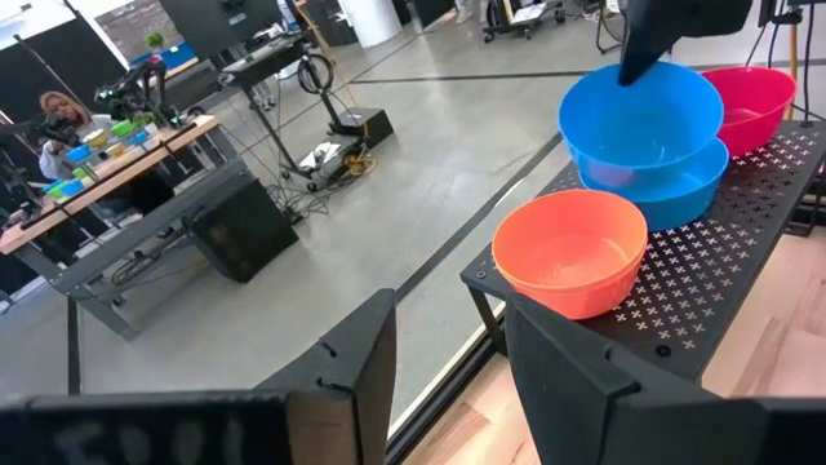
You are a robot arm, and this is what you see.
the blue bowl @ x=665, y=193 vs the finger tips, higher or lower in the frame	higher
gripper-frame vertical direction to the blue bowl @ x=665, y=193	down
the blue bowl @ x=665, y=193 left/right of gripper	right
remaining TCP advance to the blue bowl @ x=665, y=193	24 cm
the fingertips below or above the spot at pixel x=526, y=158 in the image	below
